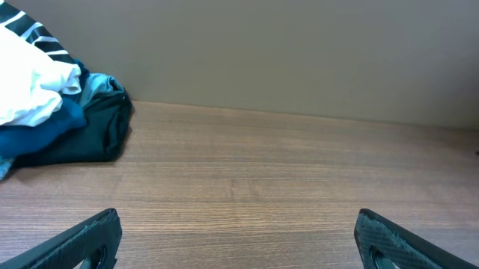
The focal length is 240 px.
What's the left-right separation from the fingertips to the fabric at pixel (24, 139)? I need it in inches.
11 in left
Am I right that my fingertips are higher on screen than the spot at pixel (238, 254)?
yes
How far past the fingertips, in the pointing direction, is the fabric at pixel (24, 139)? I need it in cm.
20 cm
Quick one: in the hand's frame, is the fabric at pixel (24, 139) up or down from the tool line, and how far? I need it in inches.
3 in down
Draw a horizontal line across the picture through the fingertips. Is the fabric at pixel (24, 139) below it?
no
